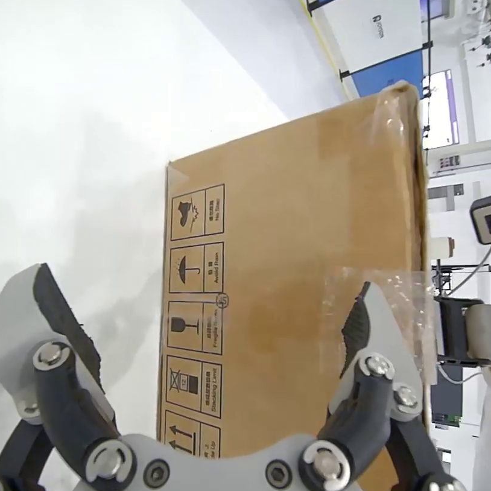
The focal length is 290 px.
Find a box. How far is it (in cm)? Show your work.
Position in the image: (280, 221)
Edges: (164, 265), (403, 274)
Apparent size = sqrt((403 - 164)^2 + (274 - 265)^2) = 239 px
Actual size: about 14.7 cm
Distance from the camera = focal length * actual size / apparent size = 290 * 14.7 / 239 = 17.8 cm
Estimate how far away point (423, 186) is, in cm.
13.7
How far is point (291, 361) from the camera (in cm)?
15.6
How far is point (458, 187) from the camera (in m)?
6.389
